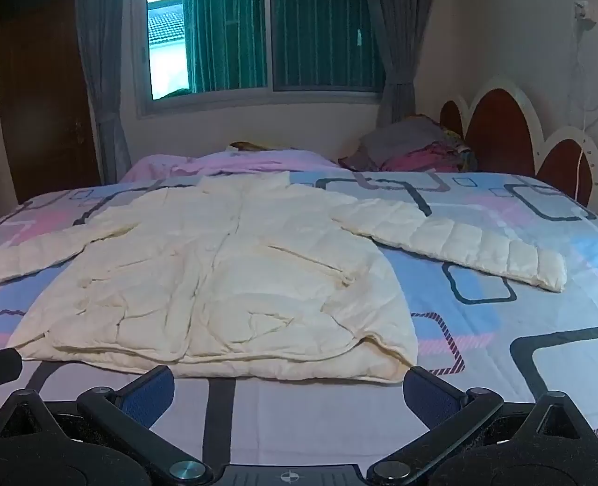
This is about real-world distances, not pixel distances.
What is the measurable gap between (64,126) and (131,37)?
770 mm

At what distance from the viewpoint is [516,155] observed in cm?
138.4

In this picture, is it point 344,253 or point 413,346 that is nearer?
point 413,346

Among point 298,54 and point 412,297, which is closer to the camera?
point 412,297

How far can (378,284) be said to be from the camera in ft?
1.36

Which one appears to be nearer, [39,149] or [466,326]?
[466,326]

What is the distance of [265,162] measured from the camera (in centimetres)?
113.2

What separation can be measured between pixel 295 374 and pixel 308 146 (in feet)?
6.79

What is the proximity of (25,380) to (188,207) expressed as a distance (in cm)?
47.1

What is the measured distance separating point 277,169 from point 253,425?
36.84 inches

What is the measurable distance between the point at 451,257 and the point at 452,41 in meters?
2.12

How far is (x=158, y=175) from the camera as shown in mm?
1371

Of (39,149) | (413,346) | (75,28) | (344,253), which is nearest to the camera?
(413,346)

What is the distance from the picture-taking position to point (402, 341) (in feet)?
1.07

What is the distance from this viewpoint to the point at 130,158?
2.16 m

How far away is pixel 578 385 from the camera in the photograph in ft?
0.93

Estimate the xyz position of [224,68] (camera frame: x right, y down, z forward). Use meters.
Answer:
(-0.470, -1.140, 2.036)

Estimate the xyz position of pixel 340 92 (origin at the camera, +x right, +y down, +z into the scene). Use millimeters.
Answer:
(273, -985, 2128)

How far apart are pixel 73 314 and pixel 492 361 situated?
20.39 inches

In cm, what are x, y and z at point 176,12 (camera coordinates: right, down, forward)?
(-76.9, -153.7, 183.1)

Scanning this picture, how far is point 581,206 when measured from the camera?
31.50 inches

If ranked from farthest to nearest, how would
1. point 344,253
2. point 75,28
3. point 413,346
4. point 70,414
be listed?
point 75,28
point 344,253
point 413,346
point 70,414

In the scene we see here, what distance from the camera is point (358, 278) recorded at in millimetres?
439
